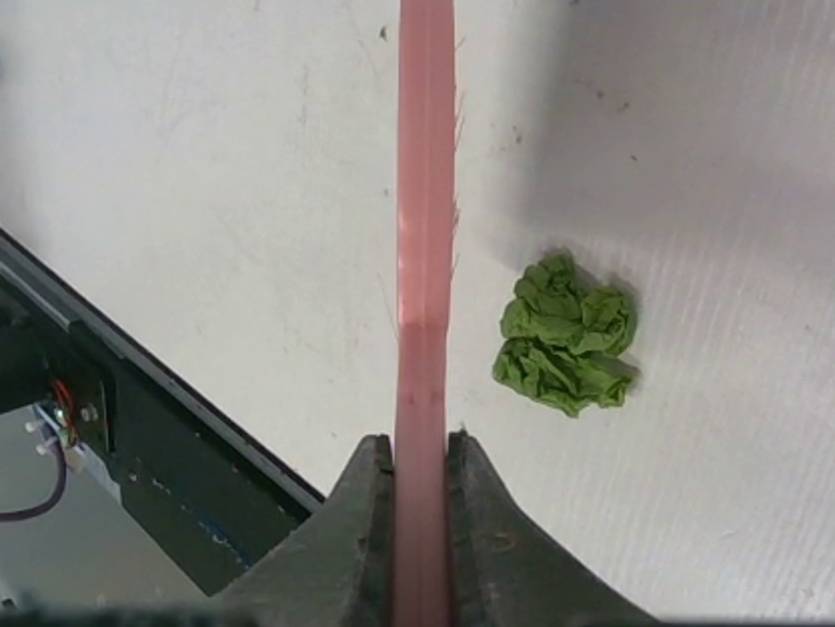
- Could you tell me whether the green scrap located at x=569, y=327 would fit into a gap 6 centimeters wide?
- Yep.
- In this picture, how far from the camera is the green scrap located at x=569, y=327? Use cm.
- 28.2 centimeters.
